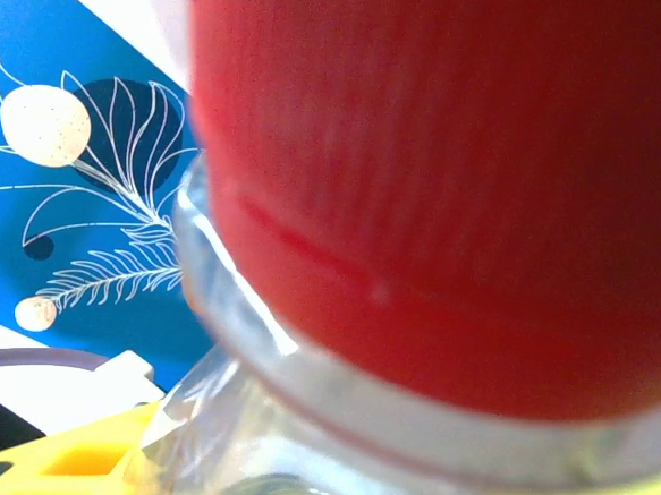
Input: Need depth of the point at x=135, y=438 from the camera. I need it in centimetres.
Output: Approximately 7.2 cm.
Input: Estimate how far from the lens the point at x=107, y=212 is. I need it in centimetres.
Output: Approximately 63.6 cm.
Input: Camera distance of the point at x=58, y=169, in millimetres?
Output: Its depth is about 601 mm.
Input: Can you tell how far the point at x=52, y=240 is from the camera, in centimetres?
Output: Somewhere near 61.3 cm.
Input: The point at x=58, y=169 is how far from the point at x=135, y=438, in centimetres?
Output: ~63.9 cm
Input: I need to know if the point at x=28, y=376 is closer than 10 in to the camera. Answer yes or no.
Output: no
